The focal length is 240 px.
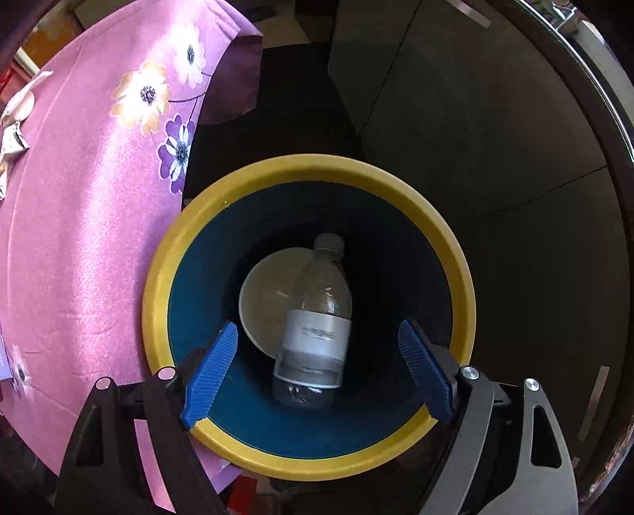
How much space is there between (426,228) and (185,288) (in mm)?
156

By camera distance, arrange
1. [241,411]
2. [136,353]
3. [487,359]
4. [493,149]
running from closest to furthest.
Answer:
[136,353] < [241,411] < [493,149] < [487,359]

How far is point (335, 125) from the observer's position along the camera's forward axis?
790 millimetres

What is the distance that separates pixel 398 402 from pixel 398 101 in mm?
580

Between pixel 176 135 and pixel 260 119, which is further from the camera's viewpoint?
pixel 260 119

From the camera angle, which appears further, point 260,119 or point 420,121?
point 260,119

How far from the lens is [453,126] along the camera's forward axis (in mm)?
323

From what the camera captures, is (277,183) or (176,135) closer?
(277,183)

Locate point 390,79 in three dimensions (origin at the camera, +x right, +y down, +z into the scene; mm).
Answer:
(180, -433, 443)

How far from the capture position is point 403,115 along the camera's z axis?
462 millimetres

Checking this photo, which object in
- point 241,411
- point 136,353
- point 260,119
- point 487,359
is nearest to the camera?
point 136,353

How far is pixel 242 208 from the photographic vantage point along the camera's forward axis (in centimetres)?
14.5

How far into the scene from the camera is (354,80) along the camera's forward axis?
631 mm

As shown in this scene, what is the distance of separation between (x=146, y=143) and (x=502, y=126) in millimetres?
400

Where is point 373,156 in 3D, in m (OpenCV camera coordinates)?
(0.188, -0.335, 0.716)

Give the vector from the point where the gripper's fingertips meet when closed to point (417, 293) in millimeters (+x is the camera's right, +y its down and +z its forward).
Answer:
(72, -14, 33)

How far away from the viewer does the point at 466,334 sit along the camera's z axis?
0.129 metres

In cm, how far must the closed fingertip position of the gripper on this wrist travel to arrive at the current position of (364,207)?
8.0

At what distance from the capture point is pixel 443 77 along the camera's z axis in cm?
28.4

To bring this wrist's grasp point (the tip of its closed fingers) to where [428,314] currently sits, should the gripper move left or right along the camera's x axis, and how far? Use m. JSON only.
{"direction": "right", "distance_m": 0.079}

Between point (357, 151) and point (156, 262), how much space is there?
2.607 ft

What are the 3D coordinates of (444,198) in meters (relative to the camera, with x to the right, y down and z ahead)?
(0.258, -0.125, 0.428)

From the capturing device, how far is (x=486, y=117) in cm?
24.2

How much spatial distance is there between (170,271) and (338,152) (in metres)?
0.772

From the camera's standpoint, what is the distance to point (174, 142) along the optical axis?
16.1 cm

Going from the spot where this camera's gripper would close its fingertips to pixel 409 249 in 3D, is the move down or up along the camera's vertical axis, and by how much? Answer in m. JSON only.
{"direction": "up", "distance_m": 0.045}

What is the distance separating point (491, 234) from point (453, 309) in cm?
27.3
